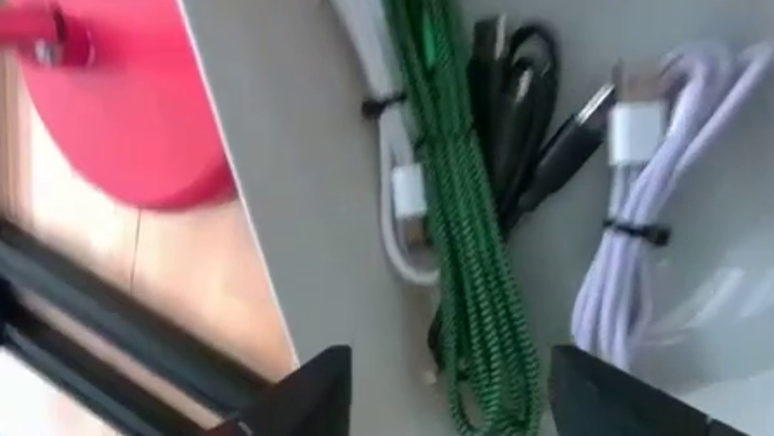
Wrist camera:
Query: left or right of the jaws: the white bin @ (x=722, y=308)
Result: Easy: right.
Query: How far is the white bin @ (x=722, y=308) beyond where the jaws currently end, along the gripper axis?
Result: Approximately 2.7 inches.
